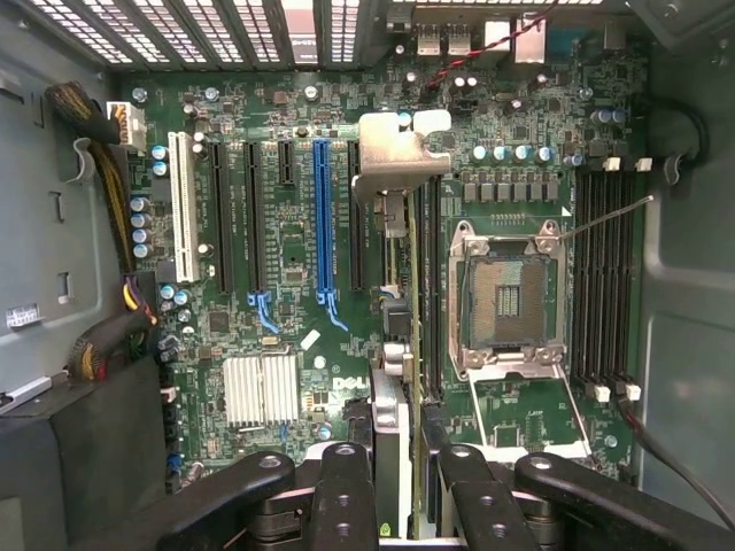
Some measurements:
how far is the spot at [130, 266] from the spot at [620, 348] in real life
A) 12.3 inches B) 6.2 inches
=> A) 12.3 inches
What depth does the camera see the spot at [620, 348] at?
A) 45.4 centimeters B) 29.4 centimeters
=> B) 29.4 centimeters
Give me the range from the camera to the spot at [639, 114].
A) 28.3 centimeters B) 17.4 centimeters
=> A) 28.3 centimeters
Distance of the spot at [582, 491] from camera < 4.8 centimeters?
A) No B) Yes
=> A) No
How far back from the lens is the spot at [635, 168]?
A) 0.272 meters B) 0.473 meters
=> A) 0.272 meters
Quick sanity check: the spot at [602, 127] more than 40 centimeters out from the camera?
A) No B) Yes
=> A) No
